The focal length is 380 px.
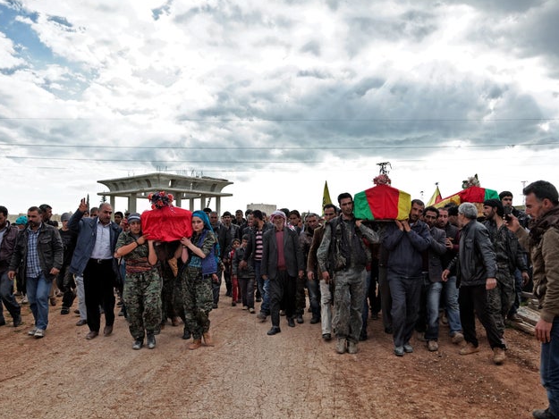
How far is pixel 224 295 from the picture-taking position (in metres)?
10.6

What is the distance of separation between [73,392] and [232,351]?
2129 millimetres

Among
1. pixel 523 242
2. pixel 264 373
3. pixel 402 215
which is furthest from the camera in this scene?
pixel 402 215

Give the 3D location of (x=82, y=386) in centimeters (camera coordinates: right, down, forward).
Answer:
(-227, 204, 429)

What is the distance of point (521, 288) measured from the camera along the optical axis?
23.5 ft

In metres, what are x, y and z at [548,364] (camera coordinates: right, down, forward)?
(2.27, 1.32, 3.26)

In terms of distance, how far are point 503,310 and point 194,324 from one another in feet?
14.9

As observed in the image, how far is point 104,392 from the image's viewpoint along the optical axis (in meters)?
4.13

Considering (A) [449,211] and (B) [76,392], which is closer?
(B) [76,392]

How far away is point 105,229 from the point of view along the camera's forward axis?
254 inches

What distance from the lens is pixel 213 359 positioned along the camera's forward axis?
17.0ft

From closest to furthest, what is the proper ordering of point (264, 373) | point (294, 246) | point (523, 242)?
1. point (523, 242)
2. point (264, 373)
3. point (294, 246)

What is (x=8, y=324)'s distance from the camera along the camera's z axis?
23.2 ft

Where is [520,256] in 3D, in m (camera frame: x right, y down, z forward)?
(3.73, 0.74, 5.96)

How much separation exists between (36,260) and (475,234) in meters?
6.92

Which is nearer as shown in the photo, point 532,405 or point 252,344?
point 532,405

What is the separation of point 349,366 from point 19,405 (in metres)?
3.79

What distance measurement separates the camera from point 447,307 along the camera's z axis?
6.09 metres

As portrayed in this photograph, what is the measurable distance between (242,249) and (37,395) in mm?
5388

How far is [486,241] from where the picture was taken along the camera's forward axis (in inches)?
205

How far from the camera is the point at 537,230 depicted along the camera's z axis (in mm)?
3339

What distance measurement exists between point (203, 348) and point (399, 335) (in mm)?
2878

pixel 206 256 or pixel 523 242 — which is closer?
pixel 523 242
